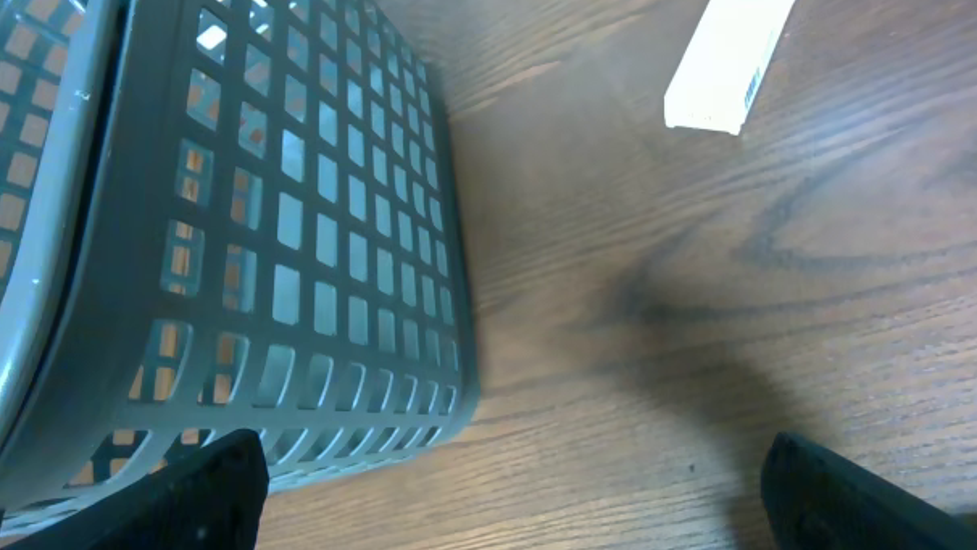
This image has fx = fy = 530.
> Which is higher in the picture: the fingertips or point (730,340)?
point (730,340)
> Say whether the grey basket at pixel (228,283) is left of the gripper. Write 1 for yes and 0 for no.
1
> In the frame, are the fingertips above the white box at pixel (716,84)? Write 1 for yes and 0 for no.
0
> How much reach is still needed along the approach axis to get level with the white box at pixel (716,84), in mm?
283 millimetres
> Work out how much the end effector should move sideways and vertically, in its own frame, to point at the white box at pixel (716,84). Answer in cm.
13.3 centimetres right, 3.3 centimetres up
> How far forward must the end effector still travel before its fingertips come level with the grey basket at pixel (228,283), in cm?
9.4 centimetres
